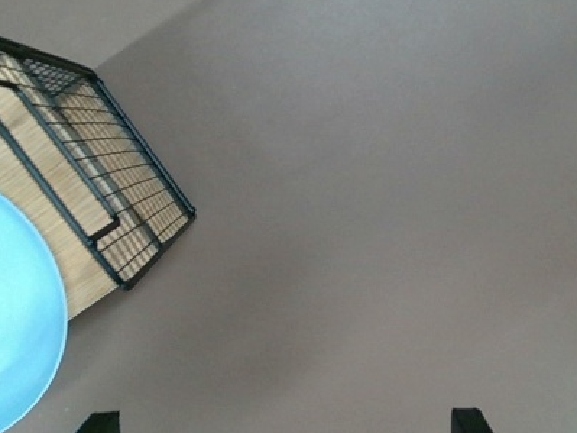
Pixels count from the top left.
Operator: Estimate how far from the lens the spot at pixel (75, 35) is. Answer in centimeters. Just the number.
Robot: 49.5
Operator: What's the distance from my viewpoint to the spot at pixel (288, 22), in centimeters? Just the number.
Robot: 49.6
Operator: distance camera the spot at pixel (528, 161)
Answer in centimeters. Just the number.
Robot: 51.9
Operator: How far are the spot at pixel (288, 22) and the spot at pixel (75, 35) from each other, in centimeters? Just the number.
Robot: 18.5
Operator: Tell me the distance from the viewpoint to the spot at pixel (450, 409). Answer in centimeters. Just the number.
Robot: 56.0
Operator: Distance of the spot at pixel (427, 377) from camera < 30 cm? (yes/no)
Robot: no
